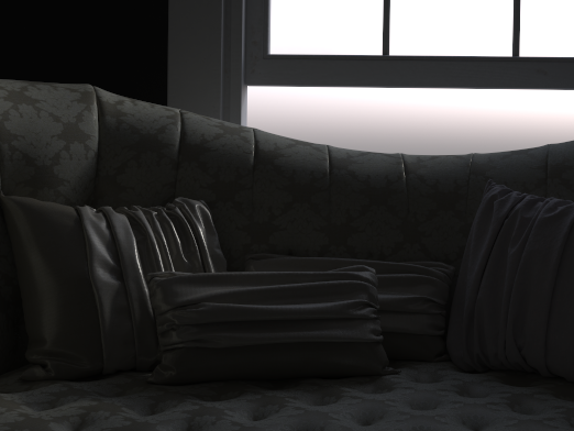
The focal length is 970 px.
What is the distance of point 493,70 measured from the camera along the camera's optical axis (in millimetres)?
3126

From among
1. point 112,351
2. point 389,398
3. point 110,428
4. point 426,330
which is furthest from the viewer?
point 426,330

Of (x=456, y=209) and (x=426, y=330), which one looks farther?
(x=456, y=209)

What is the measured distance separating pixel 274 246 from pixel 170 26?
0.99 meters

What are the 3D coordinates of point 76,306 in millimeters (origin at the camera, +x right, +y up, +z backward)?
(-464, -200, -2209)

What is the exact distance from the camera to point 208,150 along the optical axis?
266 centimetres

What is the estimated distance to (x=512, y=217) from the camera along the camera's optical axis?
91.2 inches

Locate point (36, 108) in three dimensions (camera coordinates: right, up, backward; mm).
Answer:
(-631, 272, -2517)

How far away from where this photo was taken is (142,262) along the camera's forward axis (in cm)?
233

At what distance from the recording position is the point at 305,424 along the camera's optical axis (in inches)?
71.9

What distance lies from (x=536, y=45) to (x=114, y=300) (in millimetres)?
1673

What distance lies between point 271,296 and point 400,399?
38cm

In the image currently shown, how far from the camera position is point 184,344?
6.88 feet

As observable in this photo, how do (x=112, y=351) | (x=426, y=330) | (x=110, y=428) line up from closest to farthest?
(x=110, y=428) < (x=112, y=351) < (x=426, y=330)

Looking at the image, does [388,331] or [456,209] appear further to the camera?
[456,209]

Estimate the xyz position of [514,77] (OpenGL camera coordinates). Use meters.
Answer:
(0.74, 0.45, -3.12)

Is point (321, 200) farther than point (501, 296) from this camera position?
Yes

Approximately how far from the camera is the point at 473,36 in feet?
10.4

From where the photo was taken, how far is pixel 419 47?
10.5ft

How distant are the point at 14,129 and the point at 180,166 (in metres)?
0.44

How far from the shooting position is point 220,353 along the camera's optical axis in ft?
6.90

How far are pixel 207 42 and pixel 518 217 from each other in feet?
4.35

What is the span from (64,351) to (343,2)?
5.22ft
